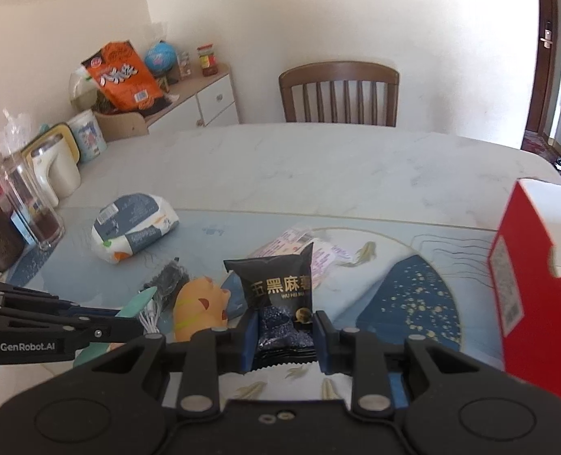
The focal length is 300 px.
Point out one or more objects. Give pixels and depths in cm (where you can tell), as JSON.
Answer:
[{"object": "white kettle", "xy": [56, 171], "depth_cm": 52.1}, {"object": "glass jar", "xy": [34, 208]}, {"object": "wooden chair", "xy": [340, 72], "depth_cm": 101.1}, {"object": "orange plush toy", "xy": [198, 305], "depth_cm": 24.4}, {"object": "black snack packet", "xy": [279, 293], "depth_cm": 15.0}, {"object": "red box", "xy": [537, 289], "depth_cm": 16.9}]

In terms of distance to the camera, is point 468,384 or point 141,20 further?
point 141,20

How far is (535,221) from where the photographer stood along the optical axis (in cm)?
18.5

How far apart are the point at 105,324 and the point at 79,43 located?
1099 mm

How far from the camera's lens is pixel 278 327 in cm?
14.2

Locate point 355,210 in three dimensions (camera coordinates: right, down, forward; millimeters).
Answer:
(97, -22, 383)

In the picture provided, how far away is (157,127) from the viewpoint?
79.9 cm

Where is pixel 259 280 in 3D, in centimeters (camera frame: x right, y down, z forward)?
(-1.1, 2.7, 15.3)

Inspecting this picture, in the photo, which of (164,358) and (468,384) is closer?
(468,384)

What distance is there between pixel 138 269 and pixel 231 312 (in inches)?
5.99

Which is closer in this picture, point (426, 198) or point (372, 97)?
point (426, 198)

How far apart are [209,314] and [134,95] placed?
766 millimetres

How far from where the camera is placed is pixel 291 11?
0.96 metres

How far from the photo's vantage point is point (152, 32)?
1.09 meters

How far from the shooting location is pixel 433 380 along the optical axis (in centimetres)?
5.7

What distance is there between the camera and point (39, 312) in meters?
0.16

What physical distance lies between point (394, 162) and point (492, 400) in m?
0.46

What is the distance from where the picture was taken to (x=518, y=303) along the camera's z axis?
0.20 m
